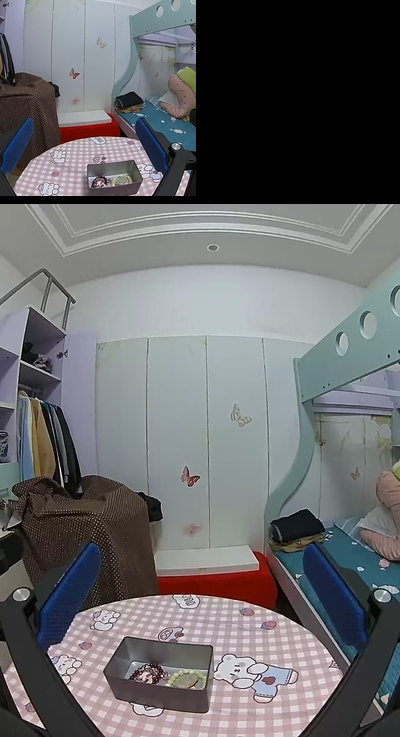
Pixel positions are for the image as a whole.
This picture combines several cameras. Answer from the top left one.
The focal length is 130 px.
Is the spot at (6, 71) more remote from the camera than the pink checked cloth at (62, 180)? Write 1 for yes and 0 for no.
1
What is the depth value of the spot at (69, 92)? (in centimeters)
160.3
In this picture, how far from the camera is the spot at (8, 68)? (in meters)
1.122
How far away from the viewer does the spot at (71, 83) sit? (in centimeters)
157.8
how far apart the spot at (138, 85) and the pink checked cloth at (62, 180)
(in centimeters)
166.7
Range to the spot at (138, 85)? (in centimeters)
181.3
